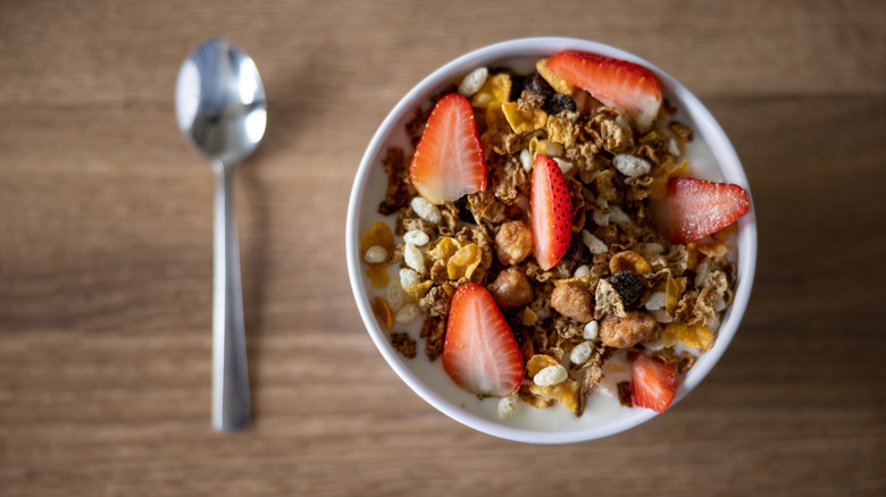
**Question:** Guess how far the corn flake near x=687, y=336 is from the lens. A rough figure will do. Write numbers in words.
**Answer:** twelve inches

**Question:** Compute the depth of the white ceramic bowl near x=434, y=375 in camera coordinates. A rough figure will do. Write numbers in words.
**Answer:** twelve inches

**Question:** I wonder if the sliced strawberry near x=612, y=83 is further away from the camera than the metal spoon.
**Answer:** no

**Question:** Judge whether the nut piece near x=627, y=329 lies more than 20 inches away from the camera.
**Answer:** no

